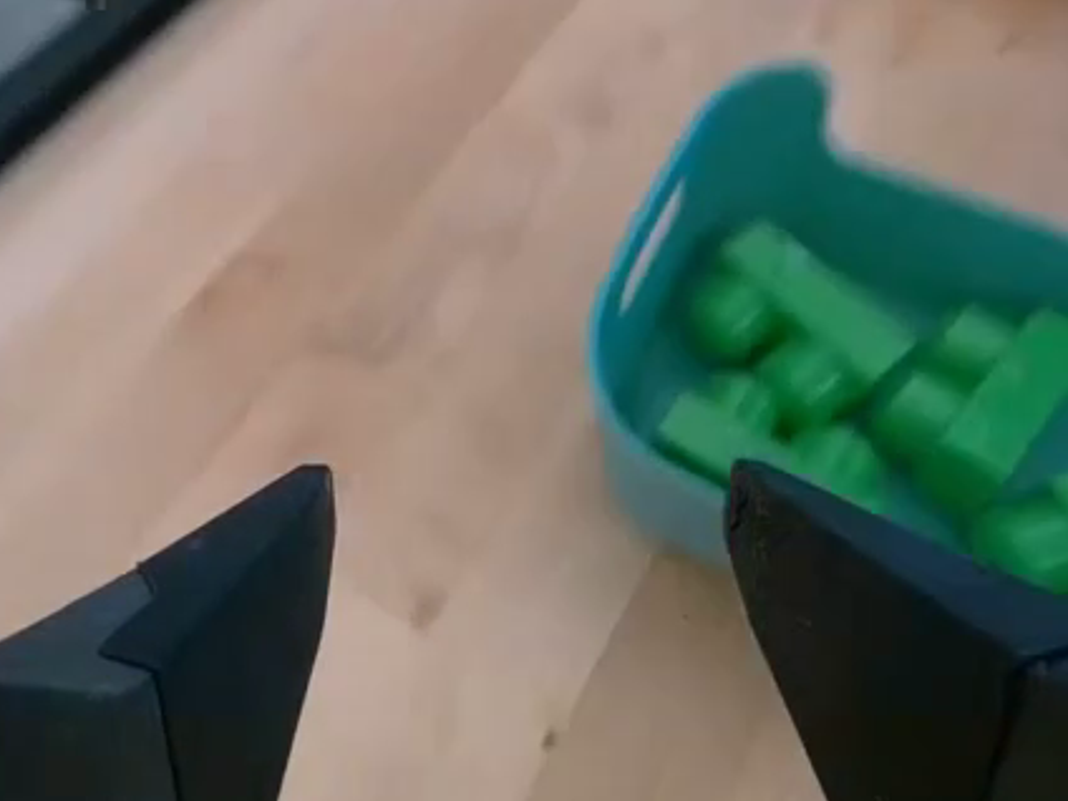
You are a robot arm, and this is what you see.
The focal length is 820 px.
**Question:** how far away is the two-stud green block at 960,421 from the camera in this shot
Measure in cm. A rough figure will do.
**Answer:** 23 cm

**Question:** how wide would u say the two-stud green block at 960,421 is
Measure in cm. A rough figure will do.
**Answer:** 4 cm

